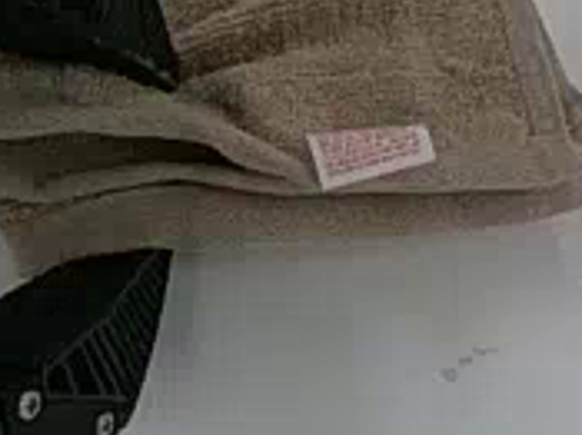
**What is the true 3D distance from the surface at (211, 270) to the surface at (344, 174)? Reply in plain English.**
approx 4.5cm

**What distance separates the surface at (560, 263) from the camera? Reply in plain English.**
20.4cm, roughly.

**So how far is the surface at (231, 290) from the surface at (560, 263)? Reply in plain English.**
About 9.4cm, straight-line.

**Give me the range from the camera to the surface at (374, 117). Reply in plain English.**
Estimated at 19.2cm.

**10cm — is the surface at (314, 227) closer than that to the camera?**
No.

